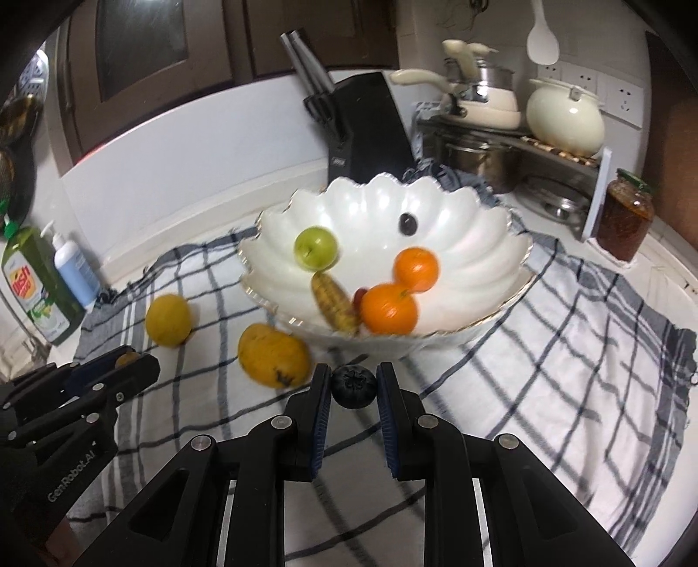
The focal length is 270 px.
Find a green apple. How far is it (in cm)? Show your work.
Location: (316, 247)
Endpoints: (294, 249), (337, 249)
Span in pixels = 337 - 294 = 43 px
Actual span: about 4.7 cm
Depth = focal length * actual span / span in pixels = 270 * 4.7 / 43 = 29.5 cm
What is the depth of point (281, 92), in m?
0.37
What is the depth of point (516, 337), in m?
0.22
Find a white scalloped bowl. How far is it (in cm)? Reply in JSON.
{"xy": [483, 276], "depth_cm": 25.6}
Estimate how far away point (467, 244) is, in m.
0.30
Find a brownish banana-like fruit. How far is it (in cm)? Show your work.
Location: (335, 305)
Endpoints: (320, 311), (348, 297)
Span in pixels = sqrt((348 - 320)^2 + (311 - 297)^2) = 31 px
Actual span: about 2.6 cm
Depth = focal length * actual span / span in pixels = 270 * 2.6 / 31 = 22.6 cm
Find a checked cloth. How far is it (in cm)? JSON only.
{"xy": [573, 365], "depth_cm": 18.4}
